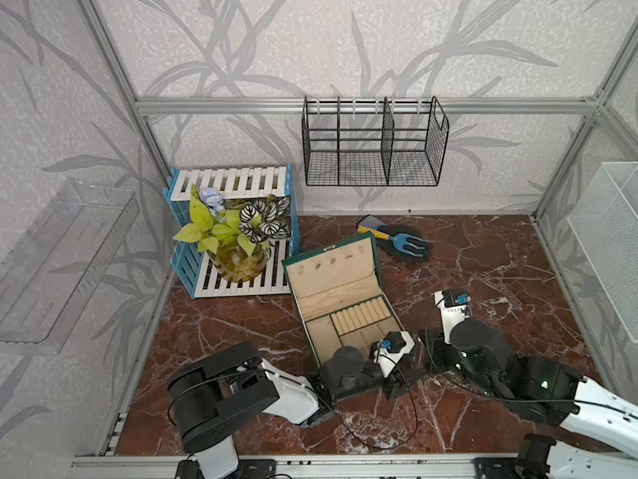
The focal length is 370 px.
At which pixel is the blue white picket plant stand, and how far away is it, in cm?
(234, 231), 85.1 cm
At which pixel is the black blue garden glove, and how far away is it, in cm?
(368, 222), 119.8 cm
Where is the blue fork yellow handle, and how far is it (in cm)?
(401, 242), 112.0 cm
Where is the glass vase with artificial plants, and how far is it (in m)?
(236, 235), 0.849 m
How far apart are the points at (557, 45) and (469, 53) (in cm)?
20.5
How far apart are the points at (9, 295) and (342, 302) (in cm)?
65.1
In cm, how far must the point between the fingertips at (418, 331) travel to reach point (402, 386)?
10.9
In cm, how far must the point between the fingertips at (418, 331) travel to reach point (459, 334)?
19.5
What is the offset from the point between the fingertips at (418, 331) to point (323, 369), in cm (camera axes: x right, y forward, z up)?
-18.2, -9.2, -4.5
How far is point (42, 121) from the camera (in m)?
0.70
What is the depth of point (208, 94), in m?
0.96
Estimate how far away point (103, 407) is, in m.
0.89
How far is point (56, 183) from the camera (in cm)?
73.1
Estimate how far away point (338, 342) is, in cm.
88.8
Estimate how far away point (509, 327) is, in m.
0.97
